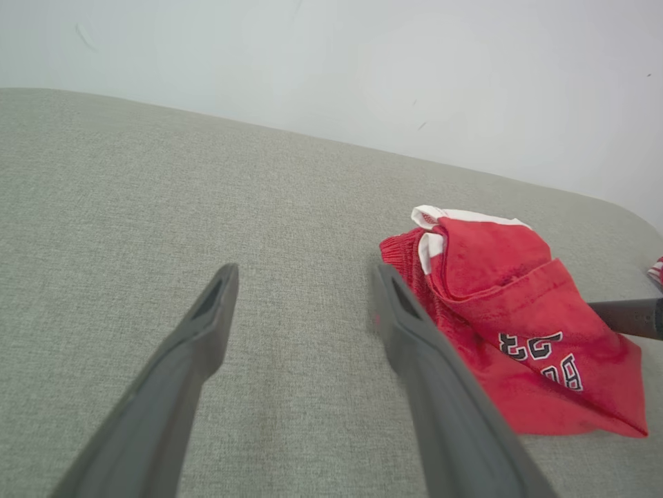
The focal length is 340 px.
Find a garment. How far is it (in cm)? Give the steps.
Pixel: (552, 364)
Edges: (415, 208), (615, 432)
Span in the image = √((615 - 415)² + (432 - 208)²) = 300 px
Real span ≈ 18.8 cm
Distance = focal length · real span / span in the image = 340 · 18.8 / 300 = 21.3 cm
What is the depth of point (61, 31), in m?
0.478
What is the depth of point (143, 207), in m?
0.253
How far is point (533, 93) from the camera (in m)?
0.575
